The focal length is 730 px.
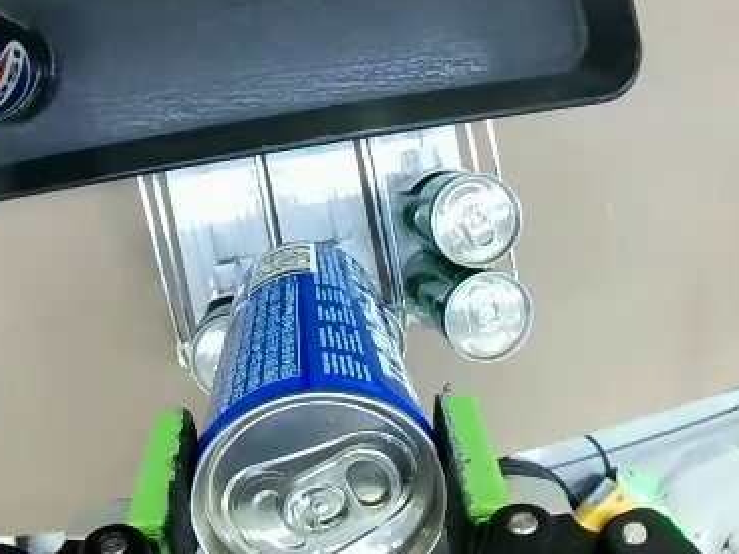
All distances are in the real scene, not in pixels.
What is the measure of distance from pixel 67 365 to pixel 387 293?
0.25m

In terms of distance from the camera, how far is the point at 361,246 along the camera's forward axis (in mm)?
533

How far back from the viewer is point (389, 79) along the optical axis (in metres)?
0.49

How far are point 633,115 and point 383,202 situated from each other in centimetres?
22.0

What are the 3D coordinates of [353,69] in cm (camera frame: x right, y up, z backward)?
(-0.9, 14.2, -48.4)

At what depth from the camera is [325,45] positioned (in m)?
0.48

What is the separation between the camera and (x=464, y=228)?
0.40 meters

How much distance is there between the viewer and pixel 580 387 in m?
0.58

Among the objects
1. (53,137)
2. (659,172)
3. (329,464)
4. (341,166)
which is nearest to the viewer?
(329,464)

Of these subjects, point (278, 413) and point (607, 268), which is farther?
point (607, 268)

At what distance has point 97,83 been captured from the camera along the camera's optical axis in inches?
18.10

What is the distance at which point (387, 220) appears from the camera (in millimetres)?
533

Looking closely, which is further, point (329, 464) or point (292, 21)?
point (292, 21)

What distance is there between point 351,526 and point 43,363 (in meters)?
0.46

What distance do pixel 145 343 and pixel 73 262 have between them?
8.2cm

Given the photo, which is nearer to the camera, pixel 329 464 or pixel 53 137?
pixel 329 464

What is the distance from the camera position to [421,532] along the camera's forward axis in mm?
140

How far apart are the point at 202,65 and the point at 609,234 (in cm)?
34.0

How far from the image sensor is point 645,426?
0.76 metres

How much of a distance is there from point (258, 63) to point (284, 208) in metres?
0.11

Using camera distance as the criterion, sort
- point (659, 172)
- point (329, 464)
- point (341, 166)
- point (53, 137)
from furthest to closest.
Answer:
point (659, 172) → point (341, 166) → point (53, 137) → point (329, 464)

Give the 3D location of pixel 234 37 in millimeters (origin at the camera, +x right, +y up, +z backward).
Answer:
(-89, 163, -467)

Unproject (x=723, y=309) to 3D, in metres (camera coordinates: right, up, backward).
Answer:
(0.315, -0.029, -0.594)
